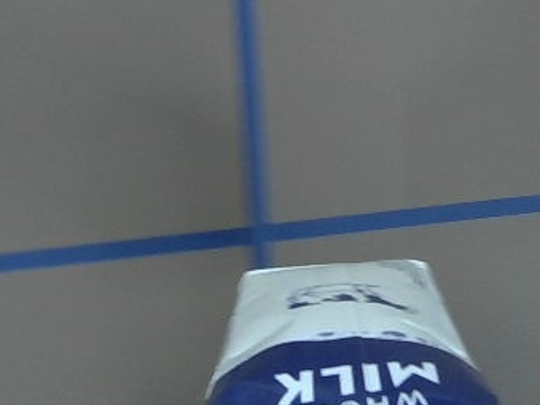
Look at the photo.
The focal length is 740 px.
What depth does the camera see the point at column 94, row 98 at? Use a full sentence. The camera sees the point at column 94, row 98 at a depth of 402 millimetres.
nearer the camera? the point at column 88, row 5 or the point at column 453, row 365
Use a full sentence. Comparing the point at column 88, row 5 and the point at column 453, row 365, the smaller distance from the camera belongs to the point at column 453, row 365.
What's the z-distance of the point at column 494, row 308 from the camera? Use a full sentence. The point at column 494, row 308 is at a depth of 421 millimetres.
